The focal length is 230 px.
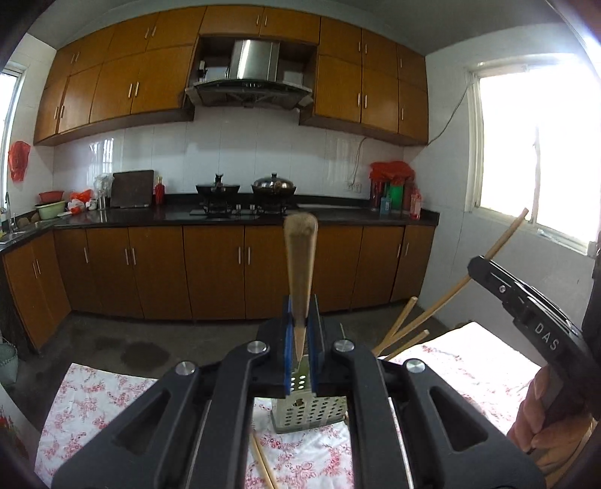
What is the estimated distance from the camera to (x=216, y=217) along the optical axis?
1325 millimetres

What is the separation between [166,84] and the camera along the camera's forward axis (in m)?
1.097

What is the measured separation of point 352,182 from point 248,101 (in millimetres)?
1174

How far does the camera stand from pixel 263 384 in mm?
63

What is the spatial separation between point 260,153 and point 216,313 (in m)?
1.291

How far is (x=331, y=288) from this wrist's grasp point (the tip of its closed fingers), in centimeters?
155.9

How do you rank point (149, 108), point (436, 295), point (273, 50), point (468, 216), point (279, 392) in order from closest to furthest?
point (279, 392)
point (149, 108)
point (273, 50)
point (468, 216)
point (436, 295)

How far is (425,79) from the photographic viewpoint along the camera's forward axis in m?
1.554

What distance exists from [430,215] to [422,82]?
129.9 cm

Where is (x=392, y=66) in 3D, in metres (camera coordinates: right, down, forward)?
(0.820, -1.565, 1.449)

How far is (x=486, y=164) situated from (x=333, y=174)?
1.370m

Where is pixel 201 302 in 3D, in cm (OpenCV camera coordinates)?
(-65.3, 38.5, 142.0)

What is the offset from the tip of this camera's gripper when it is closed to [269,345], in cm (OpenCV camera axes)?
(-1.1, 0.1, -5.4)

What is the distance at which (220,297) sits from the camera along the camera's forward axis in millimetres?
1446

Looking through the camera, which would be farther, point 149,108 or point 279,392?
point 149,108

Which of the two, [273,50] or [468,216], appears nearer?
[273,50]

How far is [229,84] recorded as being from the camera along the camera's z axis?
46.03 inches

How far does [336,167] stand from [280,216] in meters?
0.871

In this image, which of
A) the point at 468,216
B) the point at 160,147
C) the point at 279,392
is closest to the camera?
the point at 279,392

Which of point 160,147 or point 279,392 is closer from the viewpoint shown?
point 279,392

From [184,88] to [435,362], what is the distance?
190.1 cm

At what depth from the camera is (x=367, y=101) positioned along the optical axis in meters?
1.504

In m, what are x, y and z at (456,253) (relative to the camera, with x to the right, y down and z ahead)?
(1.264, 0.066, 1.550)

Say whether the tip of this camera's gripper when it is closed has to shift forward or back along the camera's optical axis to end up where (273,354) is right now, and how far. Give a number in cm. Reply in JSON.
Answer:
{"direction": "back", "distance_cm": 5.6}

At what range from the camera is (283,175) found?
74.32 inches

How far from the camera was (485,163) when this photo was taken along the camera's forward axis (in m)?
1.307

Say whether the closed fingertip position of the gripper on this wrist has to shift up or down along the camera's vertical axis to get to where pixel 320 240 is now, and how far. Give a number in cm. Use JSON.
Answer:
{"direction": "up", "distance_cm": 6.5}
